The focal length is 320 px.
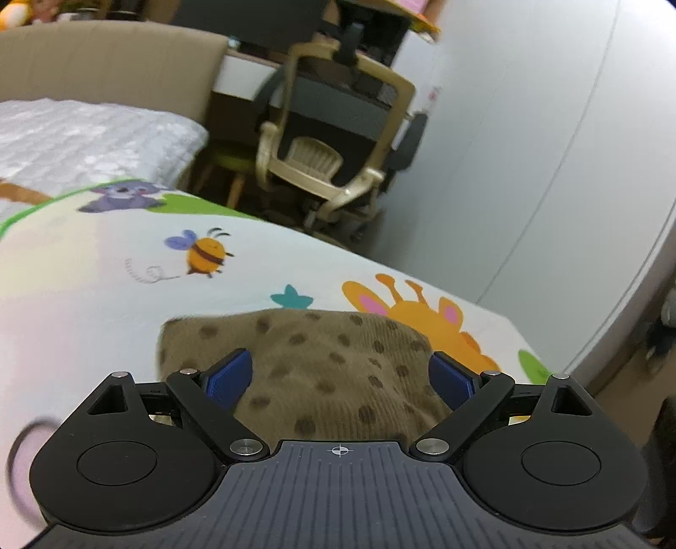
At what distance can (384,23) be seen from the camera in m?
0.726

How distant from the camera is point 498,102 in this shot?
93.8 centimetres

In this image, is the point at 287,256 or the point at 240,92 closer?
the point at 287,256

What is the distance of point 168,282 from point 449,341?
31.6 centimetres

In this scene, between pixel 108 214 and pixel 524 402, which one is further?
pixel 108 214

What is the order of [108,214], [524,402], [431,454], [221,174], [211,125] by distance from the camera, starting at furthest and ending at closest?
1. [221,174]
2. [211,125]
3. [108,214]
4. [524,402]
5. [431,454]

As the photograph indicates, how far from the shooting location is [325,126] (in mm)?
1119

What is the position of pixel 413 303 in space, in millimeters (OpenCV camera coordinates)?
(95, 27, 394)

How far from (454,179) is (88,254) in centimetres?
119.8

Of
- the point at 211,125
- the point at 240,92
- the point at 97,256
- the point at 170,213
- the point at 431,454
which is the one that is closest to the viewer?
the point at 431,454

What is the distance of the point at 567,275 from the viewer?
69.6cm

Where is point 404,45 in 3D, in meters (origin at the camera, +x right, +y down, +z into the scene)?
(0.311, -1.122, 1.180)

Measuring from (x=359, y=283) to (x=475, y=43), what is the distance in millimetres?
1369

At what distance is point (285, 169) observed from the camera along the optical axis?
1061 mm

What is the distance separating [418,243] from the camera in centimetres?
129.7

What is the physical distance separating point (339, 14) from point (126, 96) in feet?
2.615

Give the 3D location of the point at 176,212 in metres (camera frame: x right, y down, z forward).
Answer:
(-0.193, -0.083, 0.340)

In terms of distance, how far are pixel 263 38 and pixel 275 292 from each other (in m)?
1.417

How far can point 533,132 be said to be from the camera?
80.4 centimetres

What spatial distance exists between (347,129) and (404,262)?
613mm

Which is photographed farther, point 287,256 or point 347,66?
point 347,66

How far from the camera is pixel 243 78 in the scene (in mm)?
989

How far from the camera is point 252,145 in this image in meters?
1.345
